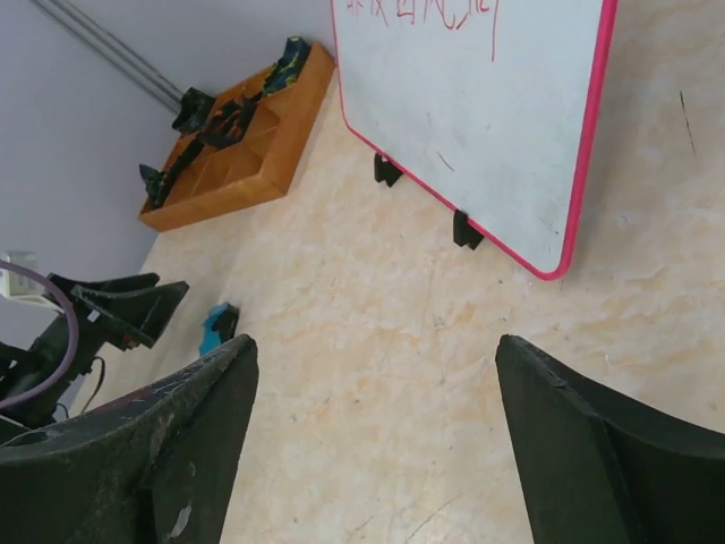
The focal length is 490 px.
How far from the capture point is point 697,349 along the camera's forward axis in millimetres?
280

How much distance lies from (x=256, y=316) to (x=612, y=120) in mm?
425

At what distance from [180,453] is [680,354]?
11.77 inches

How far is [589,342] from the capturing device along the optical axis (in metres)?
0.324

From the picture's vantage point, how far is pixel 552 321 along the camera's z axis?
1.145ft

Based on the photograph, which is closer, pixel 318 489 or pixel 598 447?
pixel 598 447

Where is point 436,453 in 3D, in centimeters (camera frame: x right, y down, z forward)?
(5.5, 13.4, 35.8)

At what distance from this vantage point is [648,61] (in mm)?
405

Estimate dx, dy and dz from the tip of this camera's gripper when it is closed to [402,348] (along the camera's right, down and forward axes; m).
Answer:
(0.030, 0.045, 0.276)

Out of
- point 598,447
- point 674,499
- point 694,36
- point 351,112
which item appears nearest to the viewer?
point 674,499

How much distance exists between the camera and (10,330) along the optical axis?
0.774 metres

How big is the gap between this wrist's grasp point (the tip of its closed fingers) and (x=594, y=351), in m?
0.229

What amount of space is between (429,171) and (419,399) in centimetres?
20.5

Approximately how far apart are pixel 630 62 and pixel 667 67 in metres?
0.035

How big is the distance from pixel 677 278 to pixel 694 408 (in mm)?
86

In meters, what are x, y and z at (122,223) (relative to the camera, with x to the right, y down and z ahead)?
(-0.424, -0.086, 0.896)

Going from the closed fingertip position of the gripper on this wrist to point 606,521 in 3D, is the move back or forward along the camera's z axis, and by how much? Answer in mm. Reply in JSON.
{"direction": "back", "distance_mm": 75}

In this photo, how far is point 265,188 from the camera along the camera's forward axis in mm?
680

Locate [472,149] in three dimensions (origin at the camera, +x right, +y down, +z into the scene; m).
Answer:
(0.085, -0.094, 0.372)

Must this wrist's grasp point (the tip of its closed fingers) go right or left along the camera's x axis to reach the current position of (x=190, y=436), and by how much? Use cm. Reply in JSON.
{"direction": "left", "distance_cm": 3.9}

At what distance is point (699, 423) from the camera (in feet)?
0.861

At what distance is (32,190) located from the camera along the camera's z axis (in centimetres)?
80.4

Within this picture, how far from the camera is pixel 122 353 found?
77.0cm

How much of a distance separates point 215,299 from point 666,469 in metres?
0.652

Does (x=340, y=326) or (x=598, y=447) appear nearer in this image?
(x=598, y=447)

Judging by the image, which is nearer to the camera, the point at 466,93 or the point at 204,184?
the point at 466,93

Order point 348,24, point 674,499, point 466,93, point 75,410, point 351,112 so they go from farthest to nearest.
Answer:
point 75,410 > point 351,112 > point 348,24 > point 466,93 > point 674,499
